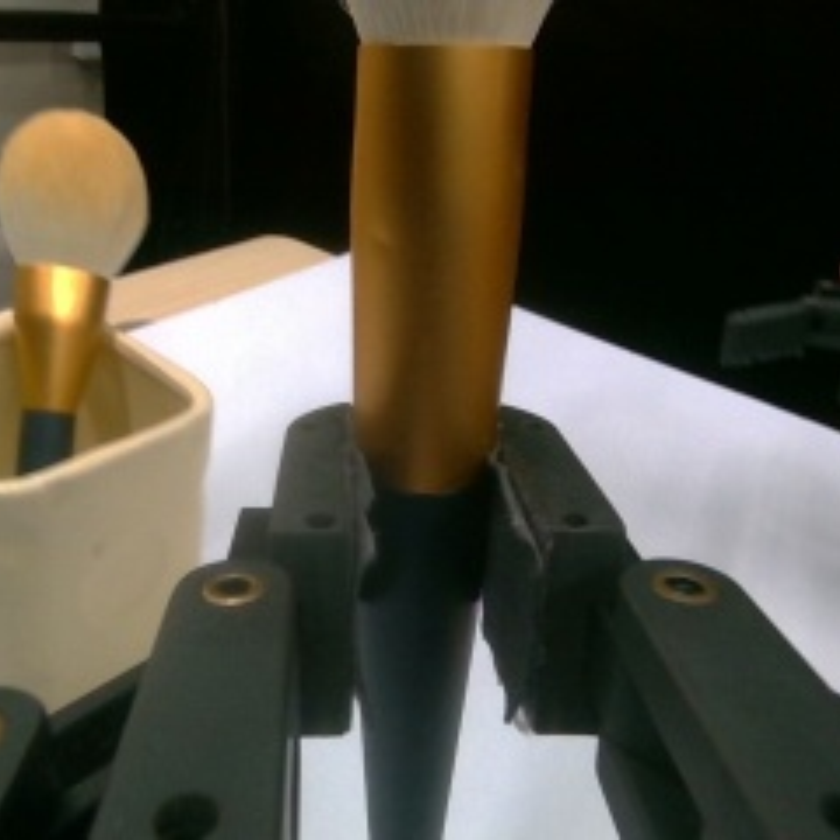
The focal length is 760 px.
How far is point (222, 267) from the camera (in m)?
0.645
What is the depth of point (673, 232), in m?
0.896
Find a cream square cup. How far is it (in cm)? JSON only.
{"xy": [36, 561], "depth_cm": 19.6}
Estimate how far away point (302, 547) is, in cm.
7.4
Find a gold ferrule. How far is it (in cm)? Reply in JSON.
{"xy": [442, 96], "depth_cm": 7.3}
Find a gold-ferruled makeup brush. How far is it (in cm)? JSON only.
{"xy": [68, 176], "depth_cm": 22.9}
